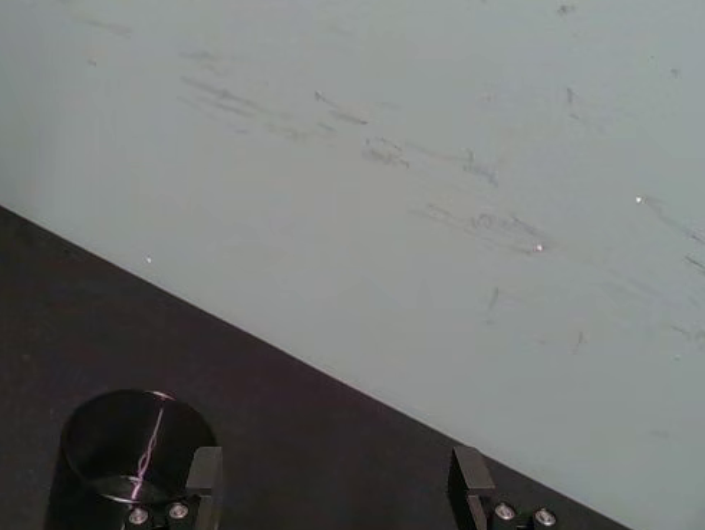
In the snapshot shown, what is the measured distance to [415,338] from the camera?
42.5 cm

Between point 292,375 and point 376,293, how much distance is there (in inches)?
3.46

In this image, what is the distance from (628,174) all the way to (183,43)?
30.9 centimetres

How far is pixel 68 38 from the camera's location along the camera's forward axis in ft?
1.377

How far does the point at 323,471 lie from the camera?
0.342m

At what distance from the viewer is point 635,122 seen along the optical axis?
0.349 m

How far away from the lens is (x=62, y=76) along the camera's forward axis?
1.411 ft

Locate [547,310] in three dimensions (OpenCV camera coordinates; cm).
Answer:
(13.4, 3.2, 39.6)

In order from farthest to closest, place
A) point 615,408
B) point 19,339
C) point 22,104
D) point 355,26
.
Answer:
point 22,104 > point 615,408 > point 355,26 > point 19,339

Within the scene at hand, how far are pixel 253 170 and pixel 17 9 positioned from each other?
0.724 feet

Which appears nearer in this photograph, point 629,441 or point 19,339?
point 19,339

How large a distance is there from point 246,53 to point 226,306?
193 millimetres

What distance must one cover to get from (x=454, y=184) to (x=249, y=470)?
0.225 meters

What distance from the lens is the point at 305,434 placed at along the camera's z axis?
0.366m

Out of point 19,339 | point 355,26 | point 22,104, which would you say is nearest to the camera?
point 19,339

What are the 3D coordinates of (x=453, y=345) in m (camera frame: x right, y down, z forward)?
(0.074, 0.060, 0.420)

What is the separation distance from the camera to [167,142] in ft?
1.399

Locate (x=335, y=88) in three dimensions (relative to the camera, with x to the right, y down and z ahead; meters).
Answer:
(-0.012, -0.118, 0.385)

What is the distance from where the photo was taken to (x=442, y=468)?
39.0 cm

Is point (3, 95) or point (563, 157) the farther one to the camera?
point (3, 95)

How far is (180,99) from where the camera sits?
16.28 inches

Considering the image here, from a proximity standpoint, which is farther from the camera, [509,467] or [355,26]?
[509,467]

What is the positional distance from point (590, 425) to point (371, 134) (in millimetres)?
261
